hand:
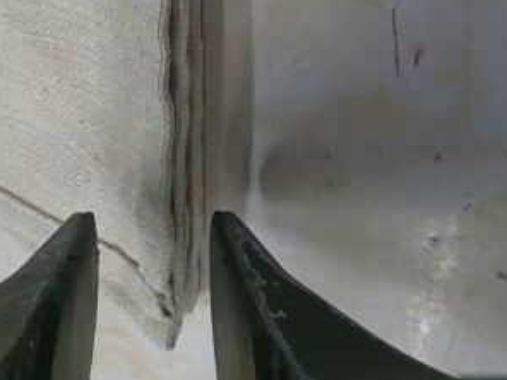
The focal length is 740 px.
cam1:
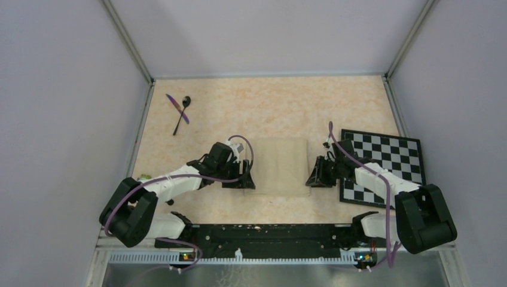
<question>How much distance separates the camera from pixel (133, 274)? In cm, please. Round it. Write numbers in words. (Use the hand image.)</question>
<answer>Seventeen centimetres</answer>
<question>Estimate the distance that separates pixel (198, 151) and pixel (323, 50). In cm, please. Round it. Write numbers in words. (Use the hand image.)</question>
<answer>Four centimetres</answer>
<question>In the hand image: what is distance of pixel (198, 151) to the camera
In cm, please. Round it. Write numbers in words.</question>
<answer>Fifteen centimetres</answer>
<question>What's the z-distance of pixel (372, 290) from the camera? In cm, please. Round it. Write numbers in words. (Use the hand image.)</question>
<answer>Fifteen centimetres</answer>
